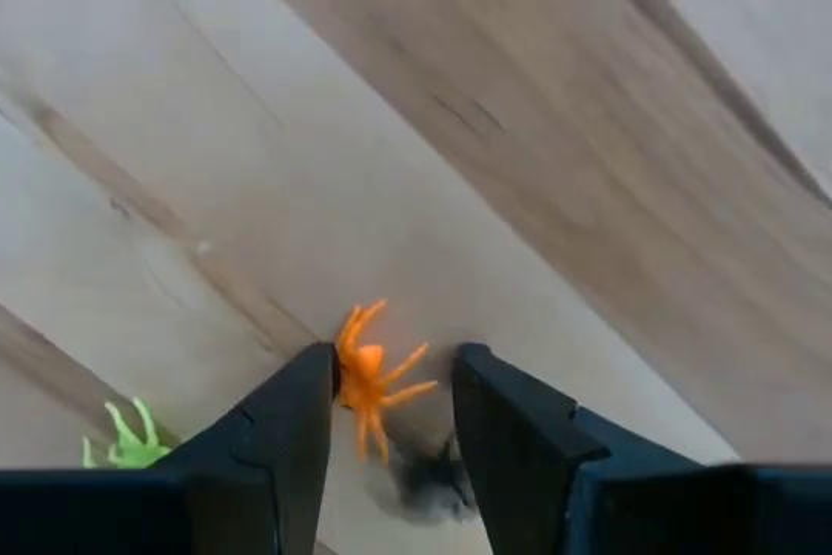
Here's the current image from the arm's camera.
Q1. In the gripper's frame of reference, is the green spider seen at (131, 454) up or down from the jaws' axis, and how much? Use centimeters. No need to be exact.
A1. 2 cm down

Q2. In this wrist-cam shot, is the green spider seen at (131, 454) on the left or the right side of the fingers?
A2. left

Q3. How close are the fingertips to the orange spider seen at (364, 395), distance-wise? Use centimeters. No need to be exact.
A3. 1 cm

